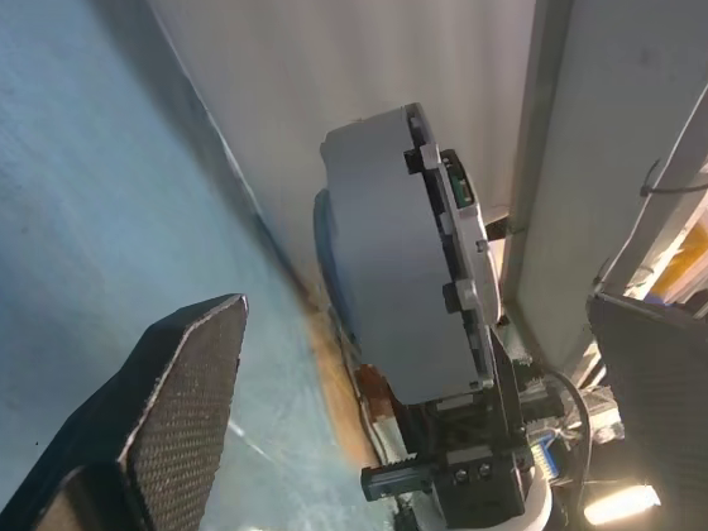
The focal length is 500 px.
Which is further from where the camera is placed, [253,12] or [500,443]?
[253,12]

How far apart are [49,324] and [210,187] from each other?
35.3 cm

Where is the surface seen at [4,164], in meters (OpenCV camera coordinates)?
(-0.138, -0.040, 0.197)

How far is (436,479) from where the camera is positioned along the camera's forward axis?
0.196 m

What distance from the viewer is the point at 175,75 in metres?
0.535

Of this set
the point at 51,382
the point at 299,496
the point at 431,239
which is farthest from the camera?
the point at 299,496

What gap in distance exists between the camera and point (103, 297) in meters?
0.232

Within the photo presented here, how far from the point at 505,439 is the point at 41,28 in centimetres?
31.7

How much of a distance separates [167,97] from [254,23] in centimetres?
12.6

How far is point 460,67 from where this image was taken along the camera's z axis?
62.2 cm

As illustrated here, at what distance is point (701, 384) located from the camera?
2.76 inches

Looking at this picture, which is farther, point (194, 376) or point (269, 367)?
point (269, 367)

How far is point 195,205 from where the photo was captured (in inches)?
17.62

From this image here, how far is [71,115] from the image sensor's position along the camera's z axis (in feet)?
0.890

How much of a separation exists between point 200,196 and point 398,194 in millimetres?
397

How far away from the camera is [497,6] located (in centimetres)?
56.7

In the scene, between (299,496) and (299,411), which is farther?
(299,411)

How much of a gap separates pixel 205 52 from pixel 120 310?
384 mm

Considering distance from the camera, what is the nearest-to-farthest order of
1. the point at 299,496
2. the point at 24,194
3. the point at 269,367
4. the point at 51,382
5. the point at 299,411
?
the point at 51,382 < the point at 24,194 < the point at 299,496 < the point at 269,367 < the point at 299,411

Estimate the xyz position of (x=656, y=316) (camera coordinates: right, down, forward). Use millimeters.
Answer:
(51, 9, 82)

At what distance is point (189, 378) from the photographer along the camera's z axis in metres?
0.074

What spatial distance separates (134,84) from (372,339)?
37.1 cm

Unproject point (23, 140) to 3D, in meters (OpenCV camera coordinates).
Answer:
(-0.144, -0.055, 0.218)
